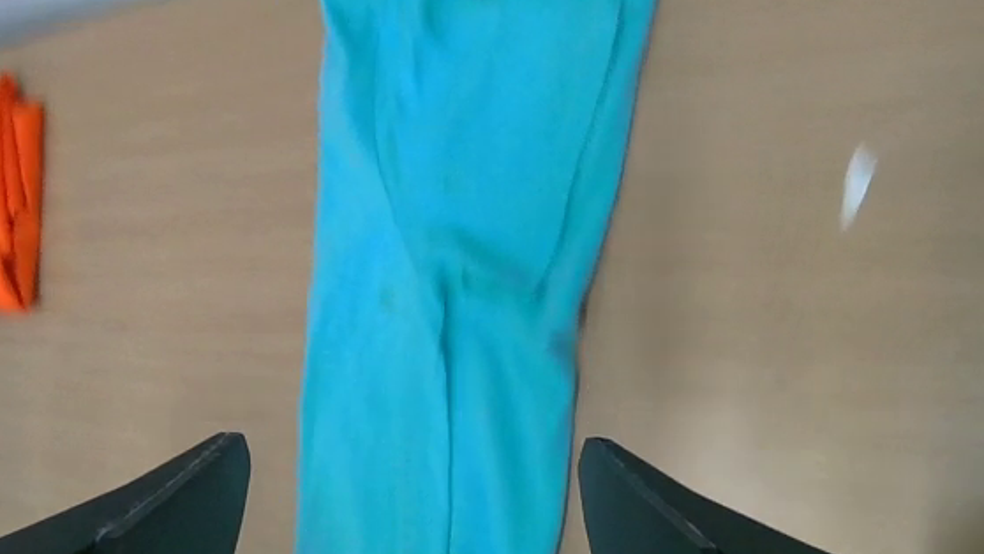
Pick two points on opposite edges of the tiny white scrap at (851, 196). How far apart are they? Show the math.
Actual span: about 3.6 cm
Edge pixels: (841, 227), (868, 149)
Span in pixels = sqrt((868 - 841)^2 + (227 - 149)^2) = 83 px
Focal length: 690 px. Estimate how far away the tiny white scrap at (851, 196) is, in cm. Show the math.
Depth = focal length * actual span / span in pixels = 690 * 3.6 / 83 = 29.9 cm
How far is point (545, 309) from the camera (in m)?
0.38
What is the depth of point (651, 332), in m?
0.36
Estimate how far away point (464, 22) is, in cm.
39.6
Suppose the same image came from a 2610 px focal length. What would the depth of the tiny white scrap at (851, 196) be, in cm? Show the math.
Depth = focal length * actual span / span in pixels = 2610 * 3.6 / 83 = 113.2 cm
